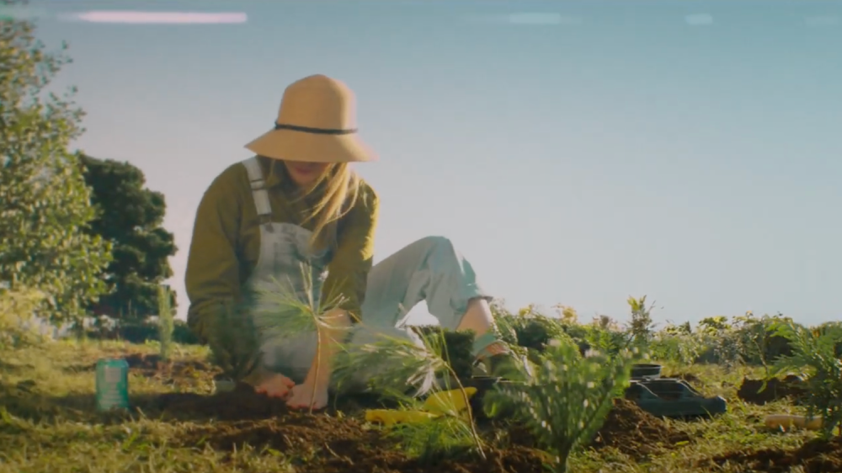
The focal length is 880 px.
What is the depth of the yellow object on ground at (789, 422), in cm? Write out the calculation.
Edges: (763, 420), (822, 422)
True size ≈ 26.4 cm
Apparent size = √((822 - 763)² + (422 - 420)²) = 59 px
Distance from the camera = focal length · true size / apparent size = 880 · 26.4 / 59 = 393.8 cm
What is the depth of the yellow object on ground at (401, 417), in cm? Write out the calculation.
Edges: (364, 416), (438, 416)
True size ≈ 31.7 cm
Apparent size = 438 - 364 = 74 px
Distance from the camera = focal length · true size / apparent size = 880 · 31.7 / 74 = 377.0 cm
